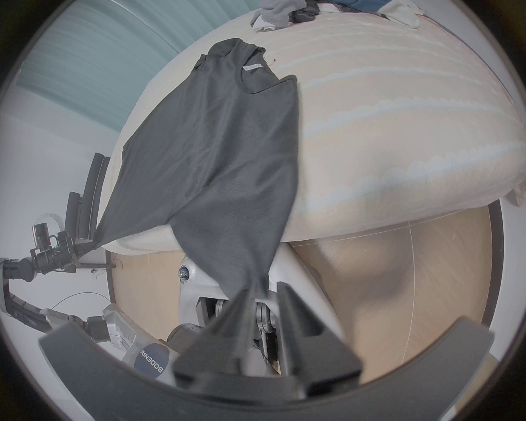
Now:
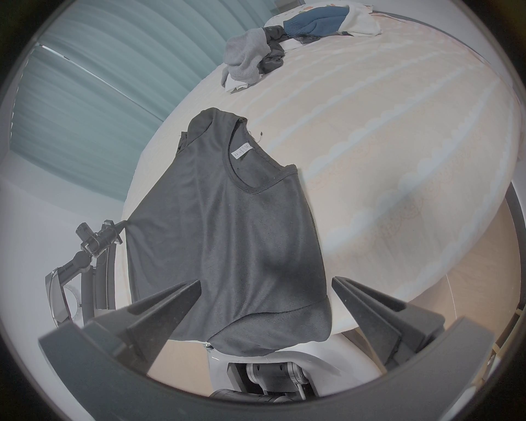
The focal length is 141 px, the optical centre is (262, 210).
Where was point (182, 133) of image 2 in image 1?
[202, 55]
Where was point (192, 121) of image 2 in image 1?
[214, 45]
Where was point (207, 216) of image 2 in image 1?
[208, 112]
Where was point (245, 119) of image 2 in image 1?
[263, 49]
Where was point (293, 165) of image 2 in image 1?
[294, 75]
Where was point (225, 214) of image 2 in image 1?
[224, 109]
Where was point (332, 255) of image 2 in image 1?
[307, 137]
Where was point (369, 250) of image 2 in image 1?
[340, 138]
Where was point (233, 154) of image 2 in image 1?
[244, 67]
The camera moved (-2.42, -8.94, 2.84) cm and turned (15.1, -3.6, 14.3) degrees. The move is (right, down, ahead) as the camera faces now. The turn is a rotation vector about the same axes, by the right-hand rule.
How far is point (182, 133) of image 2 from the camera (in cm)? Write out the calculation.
In image 1: (202, 55)
Lens distortion: too large to triangulate
Estimated depth ≈ 37.1 cm
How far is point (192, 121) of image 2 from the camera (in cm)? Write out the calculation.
In image 1: (214, 45)
Lens distortion: too large to triangulate
Estimated depth ≈ 33.0 cm
